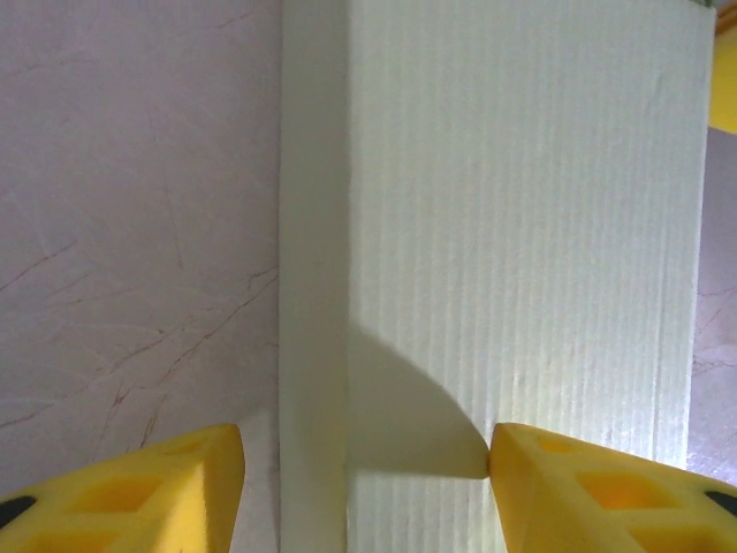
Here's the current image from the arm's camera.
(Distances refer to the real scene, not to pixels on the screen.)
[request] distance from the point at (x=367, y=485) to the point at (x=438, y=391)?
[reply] roughly 2.1 centimeters
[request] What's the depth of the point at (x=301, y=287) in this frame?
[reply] roughly 9.6 centimeters
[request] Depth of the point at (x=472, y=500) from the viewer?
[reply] roughly 9.1 centimeters
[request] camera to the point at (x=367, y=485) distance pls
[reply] roughly 8.1 centimeters
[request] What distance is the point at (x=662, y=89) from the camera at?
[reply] roughly 10.5 centimeters
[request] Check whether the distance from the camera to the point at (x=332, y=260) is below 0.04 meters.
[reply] no
